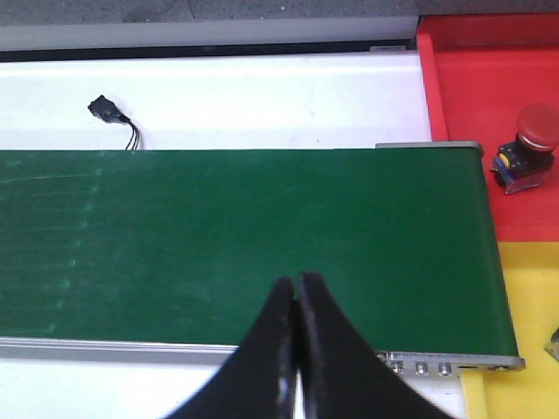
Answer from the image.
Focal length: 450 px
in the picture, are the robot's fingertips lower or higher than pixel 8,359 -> Higher
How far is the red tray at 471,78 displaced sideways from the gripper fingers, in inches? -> 6.9 in to the right
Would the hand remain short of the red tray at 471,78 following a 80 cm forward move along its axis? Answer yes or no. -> No
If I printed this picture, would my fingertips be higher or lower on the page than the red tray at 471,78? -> Lower
